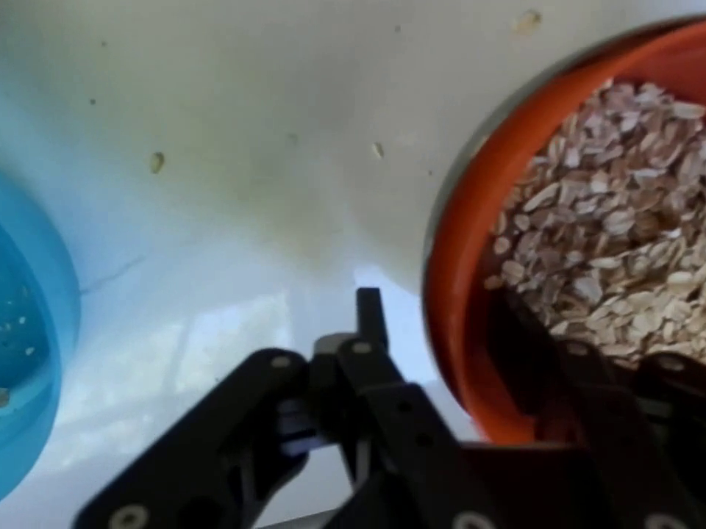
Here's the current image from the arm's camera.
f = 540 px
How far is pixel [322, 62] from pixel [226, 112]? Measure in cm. ~3.4 cm
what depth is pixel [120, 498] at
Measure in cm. ~8.0 cm
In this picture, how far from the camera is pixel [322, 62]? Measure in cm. ~16.7 cm
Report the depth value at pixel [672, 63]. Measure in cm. ~14.7 cm
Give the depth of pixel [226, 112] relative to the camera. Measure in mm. ~168 mm
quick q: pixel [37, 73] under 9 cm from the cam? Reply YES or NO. NO
